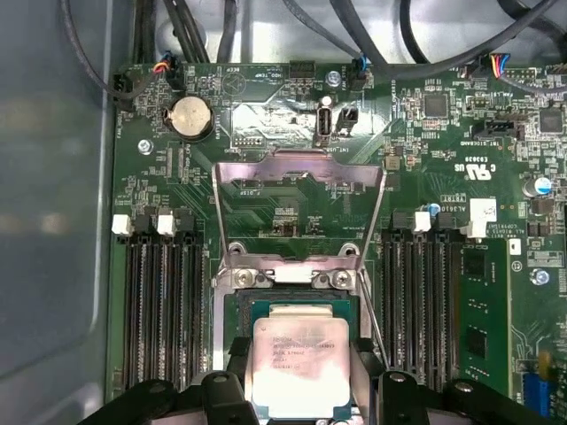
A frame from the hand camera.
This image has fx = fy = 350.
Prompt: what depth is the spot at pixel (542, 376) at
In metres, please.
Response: 0.16

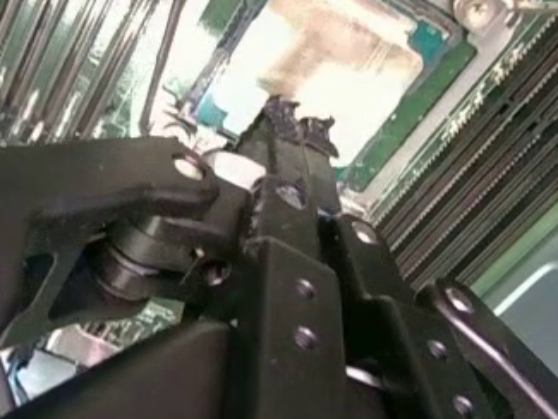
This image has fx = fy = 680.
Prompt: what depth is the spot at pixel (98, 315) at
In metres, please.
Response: 0.10

